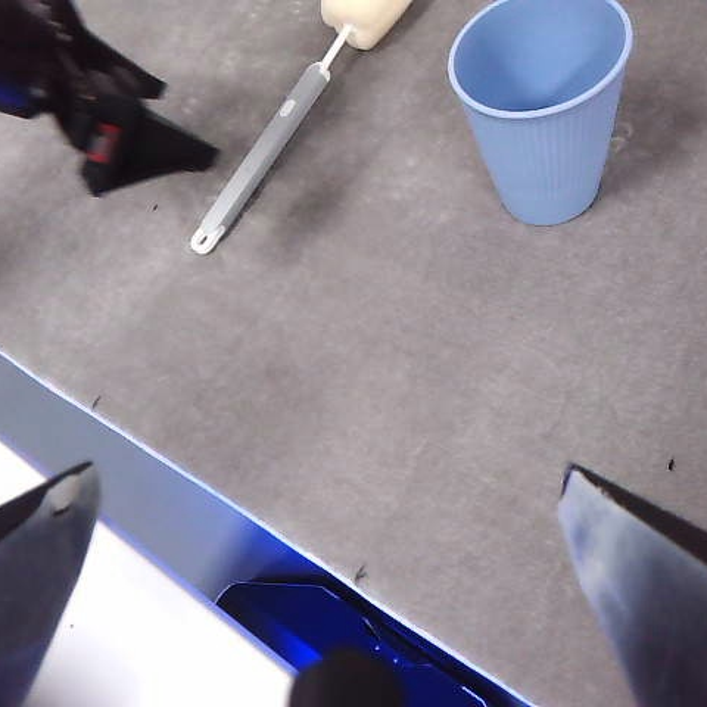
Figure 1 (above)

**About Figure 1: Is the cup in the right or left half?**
right

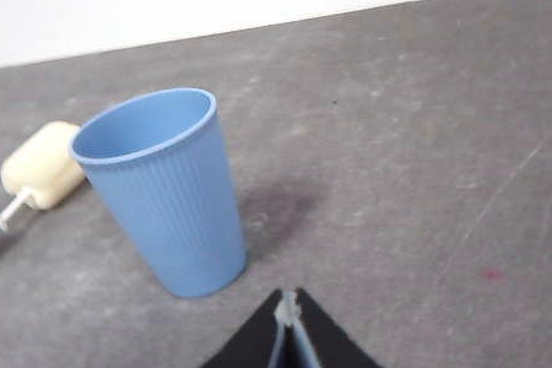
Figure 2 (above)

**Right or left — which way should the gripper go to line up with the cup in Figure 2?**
left

